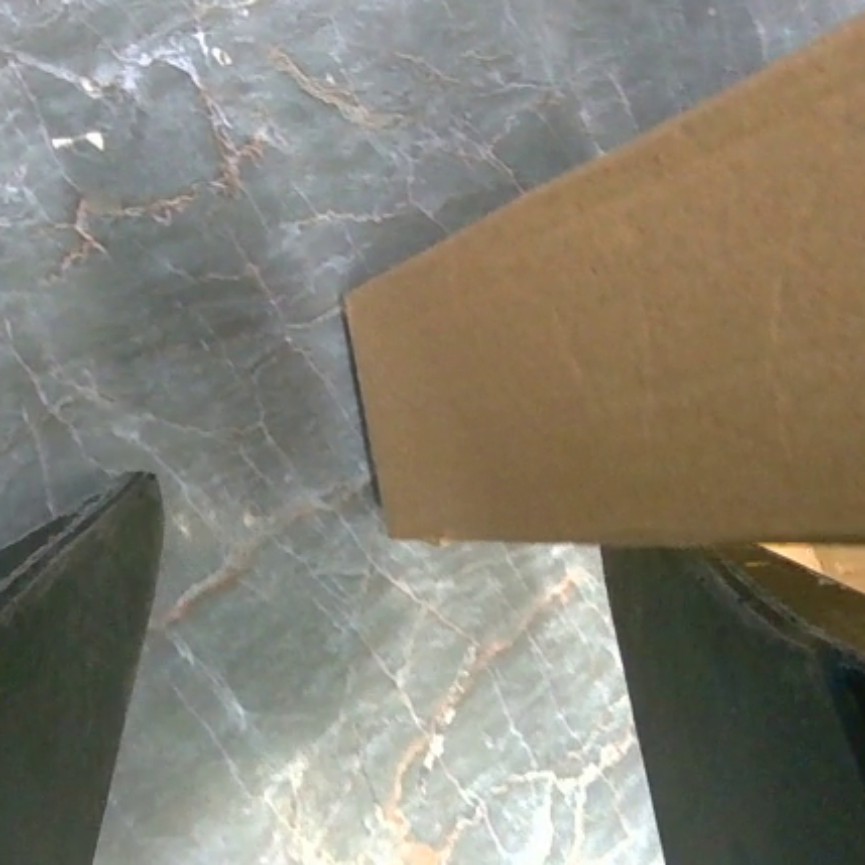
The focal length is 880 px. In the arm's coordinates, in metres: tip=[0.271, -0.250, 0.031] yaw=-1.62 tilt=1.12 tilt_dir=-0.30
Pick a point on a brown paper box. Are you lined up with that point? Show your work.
Brown paper box: at (847, 321)
Spot straight below the gripper: (323, 499)
Gap right in the picture ≈ 0.009 m
Gap up in the picture ≈ 0.011 m
Picture right, in the arm's axes = (cos(yaw), sin(yaw)) = (cos(-1.62), sin(-1.62)) = (-0.049, -0.999)
Picture up, in the arm's axes = (-sin(yaw), cos(yaw)) = (0.999, -0.049)
Move = gap right * picture right + gap up * picture up = 0.009 * (-0.049, -0.999) + 0.011 * (0.999, -0.049) = (0.011, -0.010) m
Goal = tip + move = (0.271, -0.250) + (0.011, -0.010) = (0.282, -0.260) m
Distance to move = sqrt(0.011^2 + (-0.010)^2) = 0.015 m
Lined up (within 0.02 m)? 0.015 < 0.02, so yes
